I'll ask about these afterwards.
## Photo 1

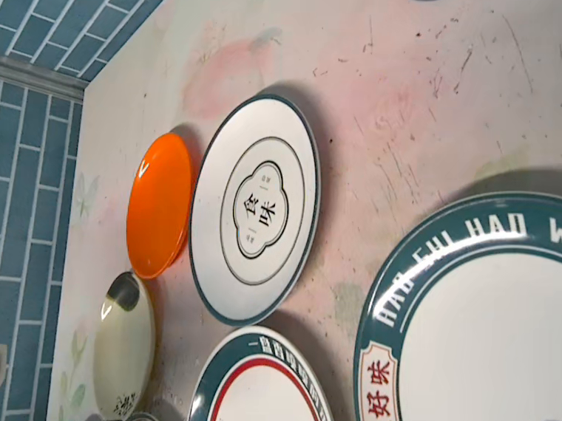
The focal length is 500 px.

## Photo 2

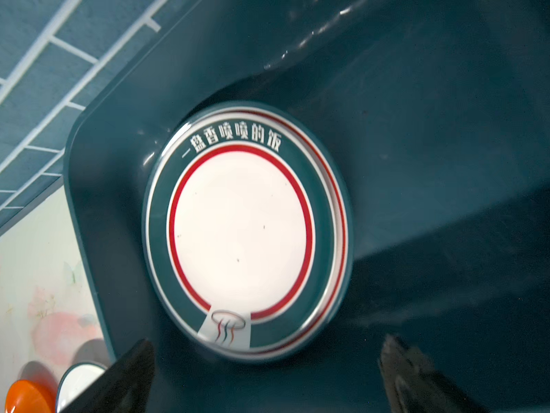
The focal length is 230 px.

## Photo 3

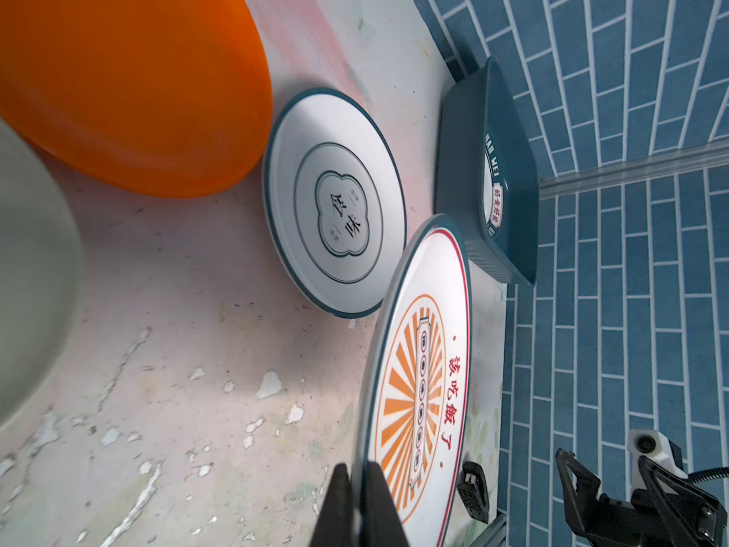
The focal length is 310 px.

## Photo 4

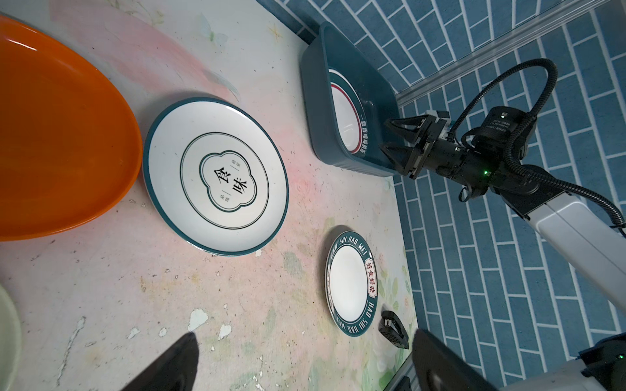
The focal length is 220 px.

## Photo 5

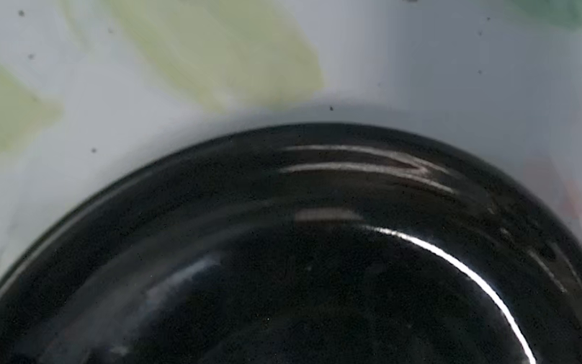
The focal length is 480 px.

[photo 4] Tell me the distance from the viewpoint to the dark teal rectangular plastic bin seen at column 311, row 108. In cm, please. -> 40.3
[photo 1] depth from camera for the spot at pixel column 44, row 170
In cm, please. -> 89.4
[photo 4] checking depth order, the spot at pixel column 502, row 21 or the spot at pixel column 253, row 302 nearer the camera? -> spot at pixel column 253, row 302
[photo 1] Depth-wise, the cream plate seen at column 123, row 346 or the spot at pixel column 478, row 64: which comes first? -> spot at pixel column 478, row 64
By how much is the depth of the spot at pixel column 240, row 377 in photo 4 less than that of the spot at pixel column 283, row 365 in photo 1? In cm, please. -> 12.0
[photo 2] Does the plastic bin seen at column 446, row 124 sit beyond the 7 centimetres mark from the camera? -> Yes.
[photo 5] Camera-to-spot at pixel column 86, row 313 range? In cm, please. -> 10.4
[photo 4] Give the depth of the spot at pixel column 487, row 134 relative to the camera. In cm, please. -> 35.5
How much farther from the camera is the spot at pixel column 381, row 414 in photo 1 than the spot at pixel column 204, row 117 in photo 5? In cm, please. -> 19.3
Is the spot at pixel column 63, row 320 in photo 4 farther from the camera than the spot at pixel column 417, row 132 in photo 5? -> Yes.
